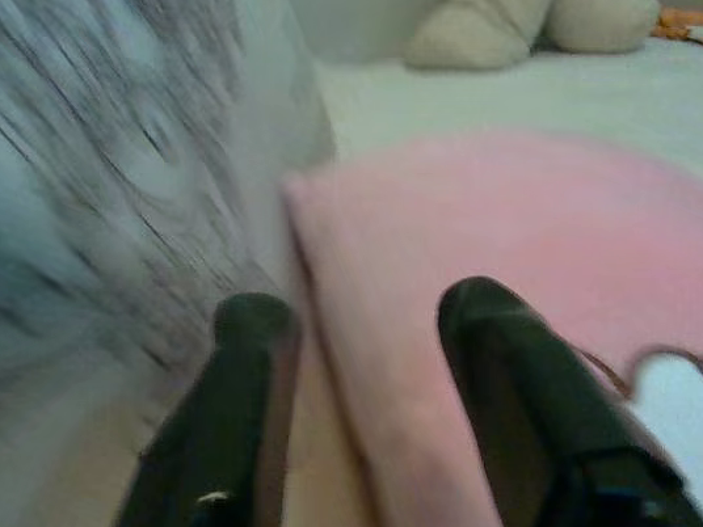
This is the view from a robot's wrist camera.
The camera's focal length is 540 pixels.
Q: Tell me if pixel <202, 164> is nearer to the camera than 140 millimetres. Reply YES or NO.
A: NO
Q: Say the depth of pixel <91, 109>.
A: about 117 millimetres
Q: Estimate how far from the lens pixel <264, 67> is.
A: about 347 millimetres
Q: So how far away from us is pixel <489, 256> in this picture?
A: about 192 millimetres
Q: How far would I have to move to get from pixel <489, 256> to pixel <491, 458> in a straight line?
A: about 120 millimetres
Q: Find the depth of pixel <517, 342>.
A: about 77 millimetres
